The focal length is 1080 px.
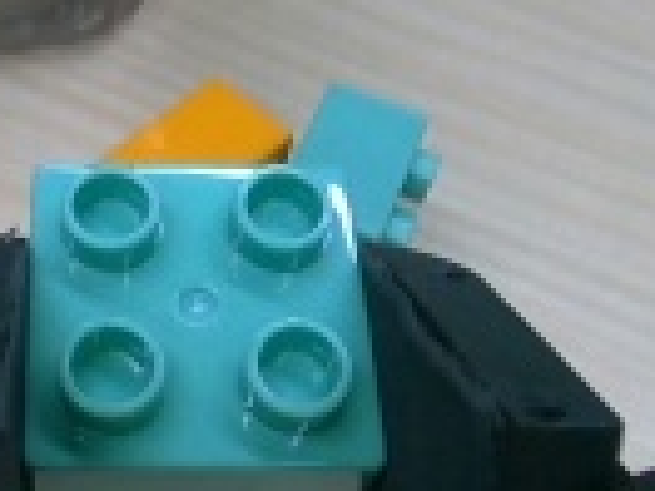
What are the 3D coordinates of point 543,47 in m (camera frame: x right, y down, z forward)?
(0.049, -0.047, 0.270)

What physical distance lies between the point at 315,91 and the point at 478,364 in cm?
16.9

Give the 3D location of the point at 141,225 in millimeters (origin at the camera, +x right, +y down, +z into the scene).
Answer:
(-18, -2, 105)

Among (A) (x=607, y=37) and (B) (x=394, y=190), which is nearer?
(B) (x=394, y=190)

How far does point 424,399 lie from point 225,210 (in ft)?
0.120

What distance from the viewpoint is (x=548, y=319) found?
221mm

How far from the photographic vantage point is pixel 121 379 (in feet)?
0.311

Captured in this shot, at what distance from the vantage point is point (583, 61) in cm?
26.9

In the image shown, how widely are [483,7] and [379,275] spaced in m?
0.188

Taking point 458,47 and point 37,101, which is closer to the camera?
point 37,101

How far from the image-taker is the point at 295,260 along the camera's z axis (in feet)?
0.350

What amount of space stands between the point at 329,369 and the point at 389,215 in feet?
0.310

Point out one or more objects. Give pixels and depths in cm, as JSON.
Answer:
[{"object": "teal block", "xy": [196, 344], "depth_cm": 10.0}]

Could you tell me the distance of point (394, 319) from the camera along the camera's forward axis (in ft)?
0.311

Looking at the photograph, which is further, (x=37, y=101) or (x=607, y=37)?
(x=607, y=37)

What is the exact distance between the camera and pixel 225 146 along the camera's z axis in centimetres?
18.9

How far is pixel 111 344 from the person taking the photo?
95 millimetres

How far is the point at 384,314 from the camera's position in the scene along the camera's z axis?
0.098 meters
